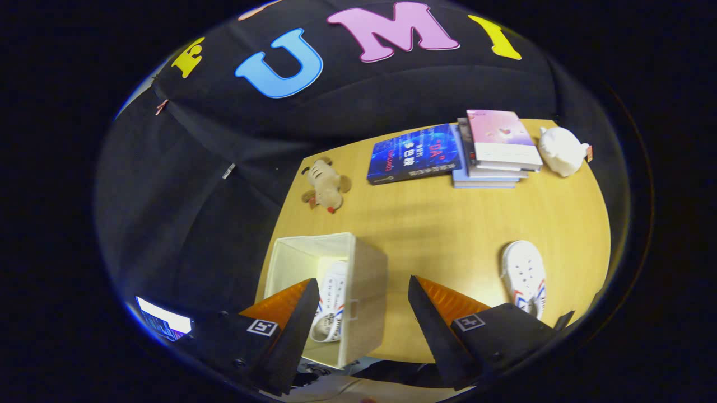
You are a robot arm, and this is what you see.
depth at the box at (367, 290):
28.6 cm
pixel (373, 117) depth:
67.3 cm
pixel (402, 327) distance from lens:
30.9 cm
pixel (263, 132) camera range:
77.7 cm
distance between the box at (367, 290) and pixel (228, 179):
104.9 cm
